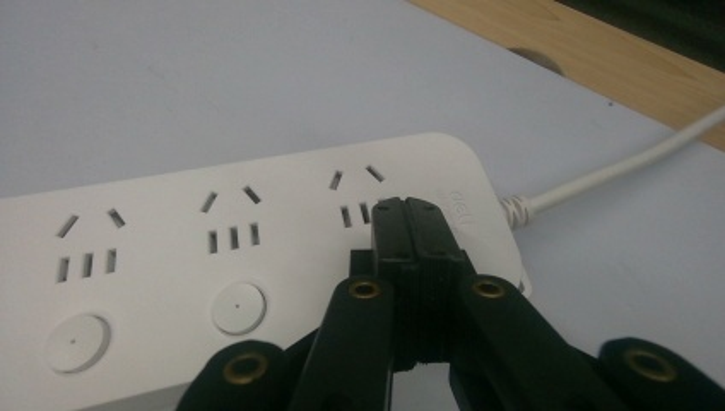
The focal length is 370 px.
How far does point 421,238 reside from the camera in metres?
0.082

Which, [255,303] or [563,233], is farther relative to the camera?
[563,233]

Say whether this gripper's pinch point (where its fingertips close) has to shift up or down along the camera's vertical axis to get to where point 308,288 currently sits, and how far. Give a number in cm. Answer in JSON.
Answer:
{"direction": "down", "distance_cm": 1.8}

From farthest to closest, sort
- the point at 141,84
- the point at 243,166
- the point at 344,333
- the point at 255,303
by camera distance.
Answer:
the point at 141,84 → the point at 243,166 → the point at 255,303 → the point at 344,333

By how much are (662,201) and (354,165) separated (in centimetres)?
14.9

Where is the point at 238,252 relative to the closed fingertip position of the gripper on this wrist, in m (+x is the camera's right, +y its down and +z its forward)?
(-0.047, 0.008, 0.002)

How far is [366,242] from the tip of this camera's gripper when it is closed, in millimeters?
10

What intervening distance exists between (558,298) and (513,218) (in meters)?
0.040

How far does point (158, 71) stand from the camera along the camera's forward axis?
188mm

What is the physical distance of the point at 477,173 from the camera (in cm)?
13.4

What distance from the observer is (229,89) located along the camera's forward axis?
0.185m

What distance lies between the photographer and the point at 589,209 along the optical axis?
0.167 m

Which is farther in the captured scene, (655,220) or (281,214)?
(655,220)

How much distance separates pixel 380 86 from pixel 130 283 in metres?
0.143

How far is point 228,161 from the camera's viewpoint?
16.5 centimetres

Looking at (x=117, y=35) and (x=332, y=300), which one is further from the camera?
(x=117, y=35)

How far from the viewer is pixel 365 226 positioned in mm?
122

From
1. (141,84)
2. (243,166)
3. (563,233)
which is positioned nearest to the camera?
(243,166)

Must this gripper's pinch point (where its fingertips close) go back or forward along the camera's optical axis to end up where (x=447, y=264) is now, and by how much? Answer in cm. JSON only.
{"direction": "back", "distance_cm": 3.7}

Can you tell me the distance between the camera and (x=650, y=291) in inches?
5.92

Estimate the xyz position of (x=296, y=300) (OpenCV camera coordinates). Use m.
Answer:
(-0.019, 0.028, 0.109)

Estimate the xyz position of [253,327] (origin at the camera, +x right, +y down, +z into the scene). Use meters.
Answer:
(-0.031, 0.035, 0.105)

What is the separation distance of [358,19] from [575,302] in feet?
0.607

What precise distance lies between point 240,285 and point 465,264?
0.066 meters

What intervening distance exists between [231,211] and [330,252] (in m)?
0.035

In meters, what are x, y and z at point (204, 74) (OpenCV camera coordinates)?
(-0.081, -0.067, 0.189)

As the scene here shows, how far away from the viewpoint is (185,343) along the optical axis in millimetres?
102
